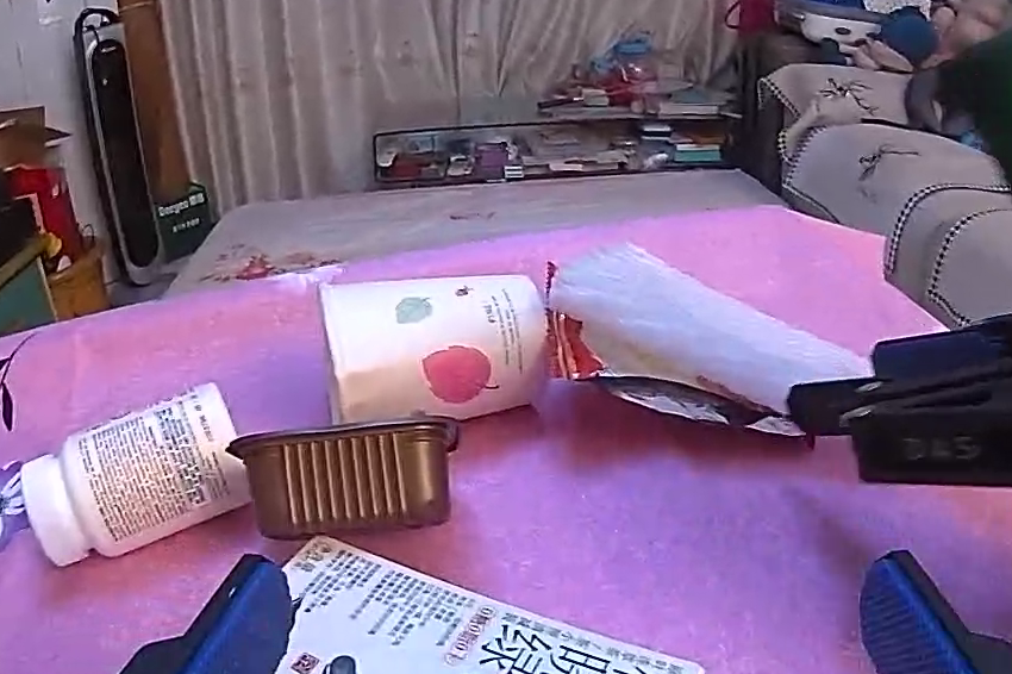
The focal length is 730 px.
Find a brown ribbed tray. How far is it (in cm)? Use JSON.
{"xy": [350, 475], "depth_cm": 19.7}
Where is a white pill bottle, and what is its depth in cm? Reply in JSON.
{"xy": [133, 472], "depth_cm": 21.4}
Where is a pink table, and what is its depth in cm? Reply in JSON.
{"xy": [753, 573], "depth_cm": 22.9}
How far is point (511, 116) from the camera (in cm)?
266.8
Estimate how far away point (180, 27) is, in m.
2.27
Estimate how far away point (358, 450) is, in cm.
19.8
